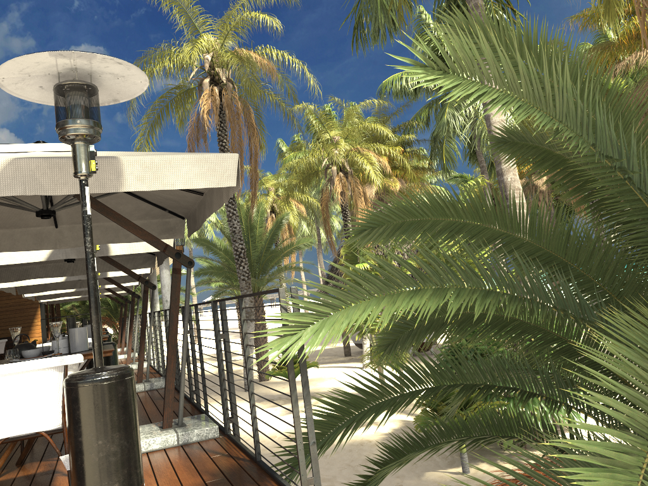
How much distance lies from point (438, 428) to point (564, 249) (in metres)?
1.42

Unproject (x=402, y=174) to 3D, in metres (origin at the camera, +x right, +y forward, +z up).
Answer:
(3.77, 26.83, 2.77)

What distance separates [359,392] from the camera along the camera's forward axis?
10.6 ft

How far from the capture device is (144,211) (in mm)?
5384

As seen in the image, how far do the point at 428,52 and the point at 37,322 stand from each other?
1901 cm

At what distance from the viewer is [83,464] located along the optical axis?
2.45 m

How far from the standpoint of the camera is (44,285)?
1121 centimetres

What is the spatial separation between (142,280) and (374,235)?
4.53 meters

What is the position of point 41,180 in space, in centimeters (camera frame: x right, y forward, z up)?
(-155, 308, 29)

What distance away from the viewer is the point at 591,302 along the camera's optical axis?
3000mm

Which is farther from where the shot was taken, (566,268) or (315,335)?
(566,268)

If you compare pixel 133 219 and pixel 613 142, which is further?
pixel 133 219

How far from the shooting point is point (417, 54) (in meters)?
2.10

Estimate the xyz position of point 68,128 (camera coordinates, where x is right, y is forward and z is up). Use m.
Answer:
(-1.22, 2.66, 0.49)

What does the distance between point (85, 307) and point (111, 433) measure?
99.5 feet

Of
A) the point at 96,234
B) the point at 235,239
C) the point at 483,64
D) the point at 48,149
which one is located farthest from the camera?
the point at 235,239

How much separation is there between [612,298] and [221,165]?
2.44 metres

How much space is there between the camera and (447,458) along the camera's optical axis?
8867 mm

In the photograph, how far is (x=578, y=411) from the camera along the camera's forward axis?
118 inches

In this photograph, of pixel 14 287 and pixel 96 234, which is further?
pixel 14 287

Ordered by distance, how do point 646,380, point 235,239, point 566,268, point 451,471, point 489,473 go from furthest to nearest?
point 235,239 > point 451,471 > point 566,268 > point 489,473 > point 646,380

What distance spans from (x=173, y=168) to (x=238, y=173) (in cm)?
41

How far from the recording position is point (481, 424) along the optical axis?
3.58m
